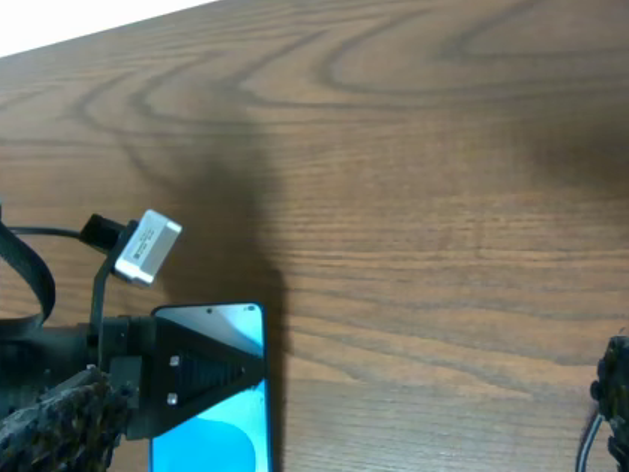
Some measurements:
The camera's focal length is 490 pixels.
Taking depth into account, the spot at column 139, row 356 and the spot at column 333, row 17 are 0.313 m apart.
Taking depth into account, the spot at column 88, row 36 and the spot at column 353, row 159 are 0.377 m apart.
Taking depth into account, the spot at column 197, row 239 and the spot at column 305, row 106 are 0.143 m apart.
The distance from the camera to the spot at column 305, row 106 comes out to 0.402 m.
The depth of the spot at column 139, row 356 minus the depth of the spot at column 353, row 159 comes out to -0.095 m.
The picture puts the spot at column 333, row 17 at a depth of 0.414 m.
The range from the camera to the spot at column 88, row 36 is 0.552 m.
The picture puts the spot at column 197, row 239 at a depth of 0.412 m.
